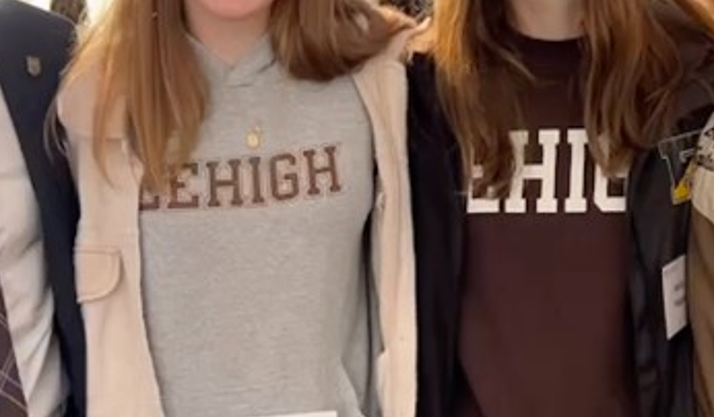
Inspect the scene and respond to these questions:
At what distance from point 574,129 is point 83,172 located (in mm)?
665

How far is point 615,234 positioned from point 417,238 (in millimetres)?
269

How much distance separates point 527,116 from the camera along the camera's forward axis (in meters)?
1.50

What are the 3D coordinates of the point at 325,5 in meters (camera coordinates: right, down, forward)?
(-0.05, -0.29, 1.52)

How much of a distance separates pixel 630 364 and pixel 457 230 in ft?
0.95

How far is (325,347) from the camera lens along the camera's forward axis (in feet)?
4.76

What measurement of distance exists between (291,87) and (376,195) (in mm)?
188

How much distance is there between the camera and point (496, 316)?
1.47 m

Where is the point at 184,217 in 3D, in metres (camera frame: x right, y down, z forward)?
(-0.22, 0.01, 1.42)

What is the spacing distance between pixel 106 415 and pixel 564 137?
70 cm

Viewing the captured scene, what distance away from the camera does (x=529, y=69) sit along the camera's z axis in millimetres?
1526

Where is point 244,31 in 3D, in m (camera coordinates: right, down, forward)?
(-0.16, -0.25, 1.52)

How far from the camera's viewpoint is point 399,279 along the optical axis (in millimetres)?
1479

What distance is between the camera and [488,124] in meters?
1.47

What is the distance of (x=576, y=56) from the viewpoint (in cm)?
151

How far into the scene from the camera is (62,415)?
1.50 m

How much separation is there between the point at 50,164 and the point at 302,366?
43 centimetres

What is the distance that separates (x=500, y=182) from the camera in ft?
4.80
